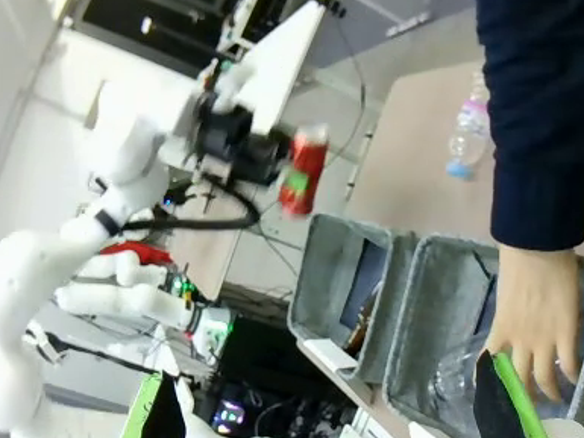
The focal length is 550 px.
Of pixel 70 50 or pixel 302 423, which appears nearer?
pixel 302 423

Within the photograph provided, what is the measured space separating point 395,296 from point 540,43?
434 millimetres

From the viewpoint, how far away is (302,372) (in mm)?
2009

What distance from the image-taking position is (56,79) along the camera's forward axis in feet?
17.354

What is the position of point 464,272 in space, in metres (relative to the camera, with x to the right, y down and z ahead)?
(0.213, 0.064, 0.660)

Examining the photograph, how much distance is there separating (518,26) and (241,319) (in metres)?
1.641

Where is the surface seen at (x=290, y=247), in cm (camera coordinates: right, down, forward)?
(-0.6, 11.6, 224.3)

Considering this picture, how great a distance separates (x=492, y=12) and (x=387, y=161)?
26.72 inches

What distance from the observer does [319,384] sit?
2.049 metres

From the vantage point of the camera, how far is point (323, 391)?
2.067 meters

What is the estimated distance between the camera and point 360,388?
2.593 ft

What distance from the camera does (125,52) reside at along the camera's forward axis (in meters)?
5.449

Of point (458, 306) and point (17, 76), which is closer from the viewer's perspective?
point (458, 306)

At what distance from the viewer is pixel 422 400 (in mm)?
646

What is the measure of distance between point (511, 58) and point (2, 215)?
5790mm

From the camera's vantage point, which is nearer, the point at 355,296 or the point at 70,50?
the point at 355,296

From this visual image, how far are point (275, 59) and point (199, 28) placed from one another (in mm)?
3512

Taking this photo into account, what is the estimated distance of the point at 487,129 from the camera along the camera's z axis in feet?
2.490

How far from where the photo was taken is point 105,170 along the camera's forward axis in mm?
774

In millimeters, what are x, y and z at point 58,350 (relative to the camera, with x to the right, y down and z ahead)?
(-883, 487, 1923)

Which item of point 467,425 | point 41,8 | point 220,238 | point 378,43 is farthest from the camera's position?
point 41,8

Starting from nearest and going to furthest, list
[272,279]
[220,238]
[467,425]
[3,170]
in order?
1. [467,425]
2. [220,238]
3. [272,279]
4. [3,170]

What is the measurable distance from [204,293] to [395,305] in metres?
1.382
